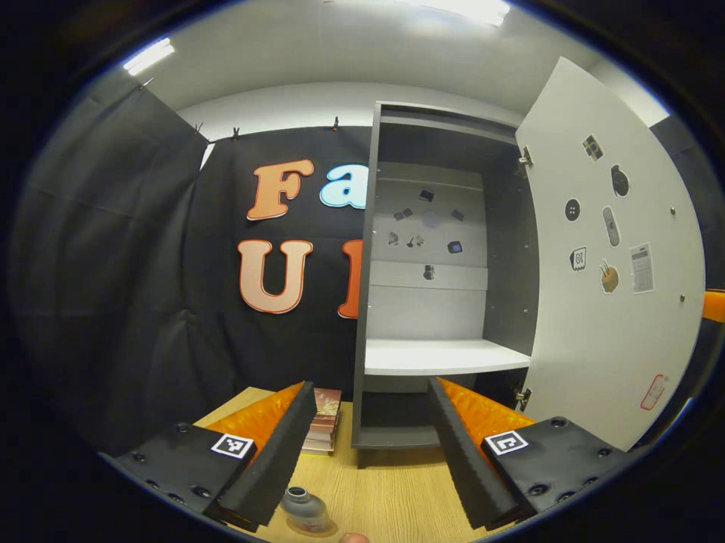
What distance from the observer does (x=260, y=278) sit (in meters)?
0.881

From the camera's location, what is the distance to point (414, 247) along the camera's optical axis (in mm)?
710

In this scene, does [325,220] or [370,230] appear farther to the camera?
[325,220]

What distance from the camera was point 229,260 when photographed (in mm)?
902

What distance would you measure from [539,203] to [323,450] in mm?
831

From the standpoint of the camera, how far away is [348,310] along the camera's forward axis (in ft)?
2.822

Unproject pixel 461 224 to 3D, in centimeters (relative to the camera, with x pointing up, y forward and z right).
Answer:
(17.2, 71.2, 31.6)

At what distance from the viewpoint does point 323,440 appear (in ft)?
1.460

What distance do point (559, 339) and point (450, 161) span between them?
641 millimetres

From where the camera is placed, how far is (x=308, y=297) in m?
0.870

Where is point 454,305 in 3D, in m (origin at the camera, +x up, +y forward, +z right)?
(-0.118, 0.689, 0.278)

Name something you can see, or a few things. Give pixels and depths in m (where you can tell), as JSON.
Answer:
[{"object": "table", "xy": [384, 490]}, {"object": "cabinet", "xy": [440, 302], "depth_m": 0.692}, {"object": "bottle", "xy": [305, 509]}]

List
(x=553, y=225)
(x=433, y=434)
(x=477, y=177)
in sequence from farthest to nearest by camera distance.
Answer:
1. (x=477, y=177)
2. (x=433, y=434)
3. (x=553, y=225)

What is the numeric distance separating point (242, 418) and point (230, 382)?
1.061 m

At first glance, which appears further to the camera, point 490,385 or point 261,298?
point 261,298

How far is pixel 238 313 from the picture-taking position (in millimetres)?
882

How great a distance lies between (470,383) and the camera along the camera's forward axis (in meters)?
0.630

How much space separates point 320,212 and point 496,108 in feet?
4.848
